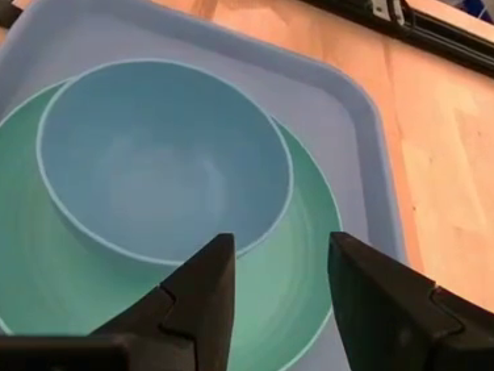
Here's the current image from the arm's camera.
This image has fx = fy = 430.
the bowl at (160,162) sideways correction: 6.8 centimeters left.
gripper advance to level with the bowl at (160,162): 20.3 centimeters.
